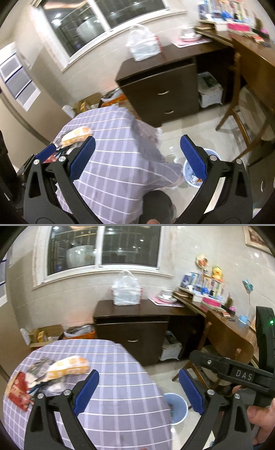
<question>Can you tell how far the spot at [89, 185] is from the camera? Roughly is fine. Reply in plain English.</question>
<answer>The spot at [89, 185] sits about 20 centimeters away.</answer>
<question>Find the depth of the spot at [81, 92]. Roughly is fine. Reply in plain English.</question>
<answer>Looks like 134 centimeters.</answer>
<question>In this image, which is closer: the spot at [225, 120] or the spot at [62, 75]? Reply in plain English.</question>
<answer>Going with the spot at [225, 120].</answer>
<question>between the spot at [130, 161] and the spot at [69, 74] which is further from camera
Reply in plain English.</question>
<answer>Farther: the spot at [69, 74]</answer>
